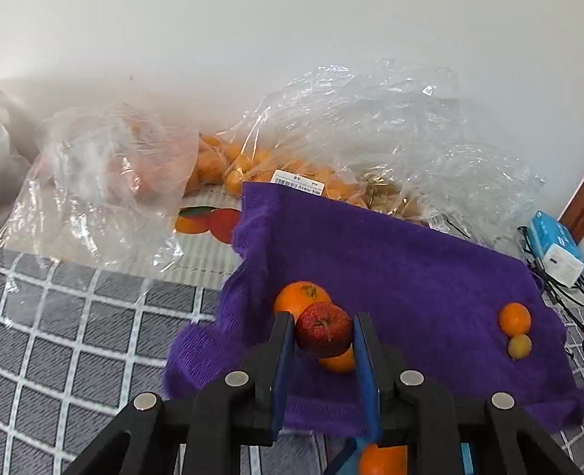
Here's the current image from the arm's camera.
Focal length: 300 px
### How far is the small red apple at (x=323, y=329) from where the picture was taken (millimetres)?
112 mm

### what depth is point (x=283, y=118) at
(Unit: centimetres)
32.7 cm

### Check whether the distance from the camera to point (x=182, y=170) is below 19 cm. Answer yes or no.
no

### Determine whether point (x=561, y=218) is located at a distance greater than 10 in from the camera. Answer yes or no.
yes

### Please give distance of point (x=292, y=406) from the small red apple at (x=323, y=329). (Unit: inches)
2.6 in

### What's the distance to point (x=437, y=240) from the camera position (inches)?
12.1 in

